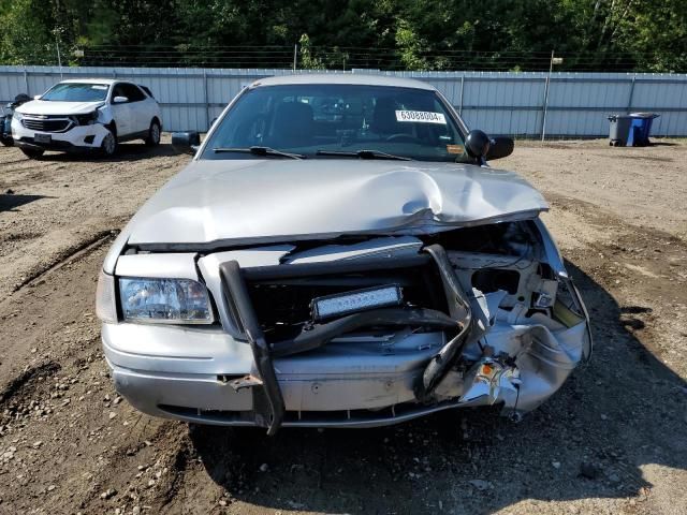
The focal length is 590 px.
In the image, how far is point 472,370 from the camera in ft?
7.67

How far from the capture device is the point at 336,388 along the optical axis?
2.20 meters

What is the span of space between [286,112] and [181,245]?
1878 millimetres

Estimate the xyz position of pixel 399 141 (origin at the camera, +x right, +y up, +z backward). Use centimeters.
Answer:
(36, 75, -380)

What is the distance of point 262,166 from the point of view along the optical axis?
10.8 feet

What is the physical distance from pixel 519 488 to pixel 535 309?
782 millimetres

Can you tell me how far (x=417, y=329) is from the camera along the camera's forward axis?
2334 mm

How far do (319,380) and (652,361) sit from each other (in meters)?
2.54

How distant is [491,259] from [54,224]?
19.2 feet

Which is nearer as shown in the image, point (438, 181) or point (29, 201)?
point (438, 181)

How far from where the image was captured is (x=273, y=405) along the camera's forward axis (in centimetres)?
215

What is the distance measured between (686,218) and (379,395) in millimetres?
6938

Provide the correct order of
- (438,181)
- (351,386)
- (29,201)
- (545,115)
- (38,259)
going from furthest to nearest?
1. (545,115)
2. (29,201)
3. (38,259)
4. (438,181)
5. (351,386)

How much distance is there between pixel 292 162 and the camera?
335cm

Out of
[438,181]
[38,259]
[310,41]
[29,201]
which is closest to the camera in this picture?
[438,181]

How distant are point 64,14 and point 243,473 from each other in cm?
3363

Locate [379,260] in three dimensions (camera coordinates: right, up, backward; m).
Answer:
(0.14, -0.01, -2.32)

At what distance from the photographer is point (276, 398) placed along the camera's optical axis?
2139 mm

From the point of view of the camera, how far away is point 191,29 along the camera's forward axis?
26172 millimetres

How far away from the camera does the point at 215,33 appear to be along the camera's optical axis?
85.3 feet

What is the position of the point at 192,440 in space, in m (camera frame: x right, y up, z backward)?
(-0.73, -0.88, -2.83)

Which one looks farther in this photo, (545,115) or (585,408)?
(545,115)

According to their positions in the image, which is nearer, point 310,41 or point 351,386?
point 351,386
